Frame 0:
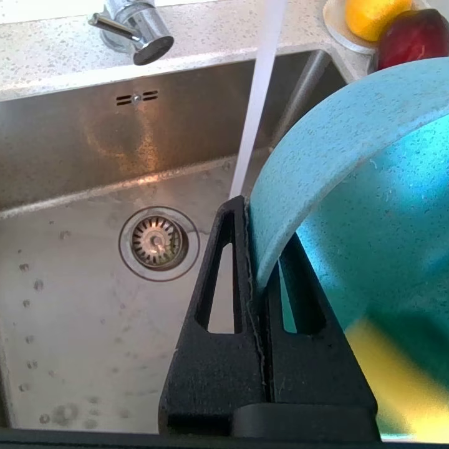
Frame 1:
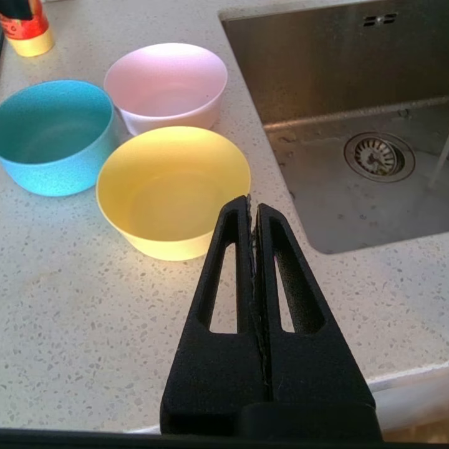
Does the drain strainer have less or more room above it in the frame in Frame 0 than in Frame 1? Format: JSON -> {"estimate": "more"}
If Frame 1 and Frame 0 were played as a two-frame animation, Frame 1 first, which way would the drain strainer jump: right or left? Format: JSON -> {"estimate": "left"}
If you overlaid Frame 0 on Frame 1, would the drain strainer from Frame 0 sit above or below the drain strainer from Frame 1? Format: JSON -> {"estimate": "below"}
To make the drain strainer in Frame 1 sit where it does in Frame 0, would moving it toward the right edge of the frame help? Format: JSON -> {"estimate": "no"}
